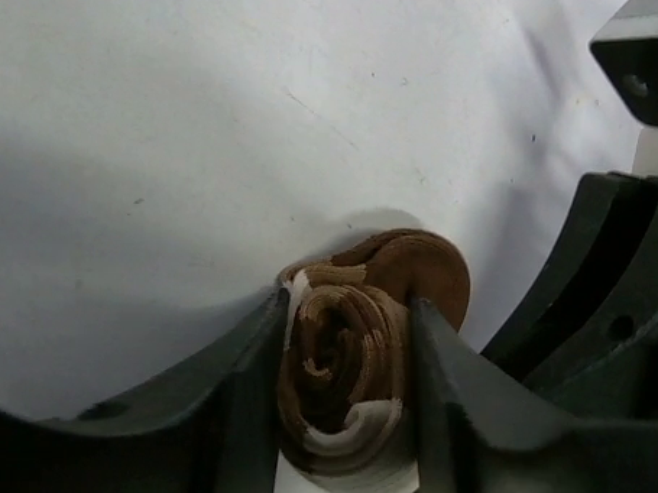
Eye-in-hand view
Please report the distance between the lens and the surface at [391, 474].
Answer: Approximately 0.123 m
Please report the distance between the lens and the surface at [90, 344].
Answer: Approximately 0.123 m
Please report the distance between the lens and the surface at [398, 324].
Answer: Approximately 0.130 m
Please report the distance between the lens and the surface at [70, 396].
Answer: Approximately 0.123 m
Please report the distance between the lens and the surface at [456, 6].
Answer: Approximately 0.182 m
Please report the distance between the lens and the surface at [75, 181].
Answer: Approximately 0.115 m
